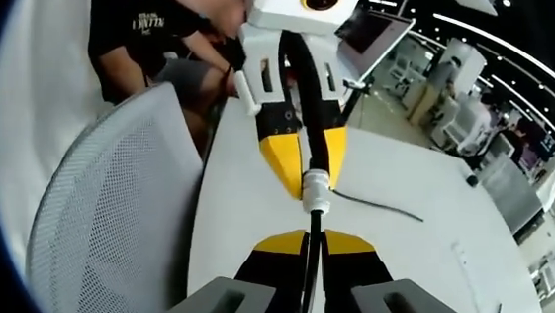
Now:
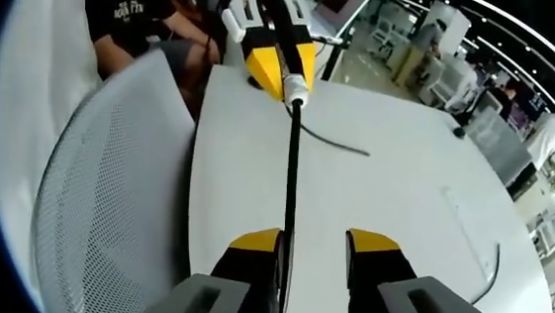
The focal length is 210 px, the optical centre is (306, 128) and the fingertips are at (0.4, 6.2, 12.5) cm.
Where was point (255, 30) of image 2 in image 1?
[274, 106]
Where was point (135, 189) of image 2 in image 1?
[136, 221]
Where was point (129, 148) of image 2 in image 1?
[130, 183]
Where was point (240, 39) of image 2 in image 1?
[255, 113]
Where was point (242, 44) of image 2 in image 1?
[257, 119]
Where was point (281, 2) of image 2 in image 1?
[310, 64]
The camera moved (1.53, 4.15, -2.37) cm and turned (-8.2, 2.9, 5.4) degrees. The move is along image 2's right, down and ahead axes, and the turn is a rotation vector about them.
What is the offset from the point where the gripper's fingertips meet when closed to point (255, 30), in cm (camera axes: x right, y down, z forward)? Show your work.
In image 1: (274, 106)
Lens distortion: too large to triangulate
Depth by eye ≈ 16.5 cm
Right of the camera ≈ -4.4 cm
Down from the camera ≈ -8.6 cm
Offset = (right, down, depth) − fingertips = (-4.4, -8.6, 16.5) − (0.4, 6.2, 12.5) = (-4.8, -14.8, 4.0) cm
Between the fingers? no
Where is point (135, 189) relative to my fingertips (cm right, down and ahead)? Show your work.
In image 1: (136, 221)
Lens distortion: too large to triangulate
Depth by eye ≈ 17.8 cm
Right of the camera ≈ -20.3 cm
Down from the camera ≈ 7.2 cm
Offset = (right, down, depth) − fingertips = (-20.3, 7.2, 17.8) − (0.4, 6.2, 12.5) = (-20.7, 1.0, 5.3) cm
Between the fingers? no
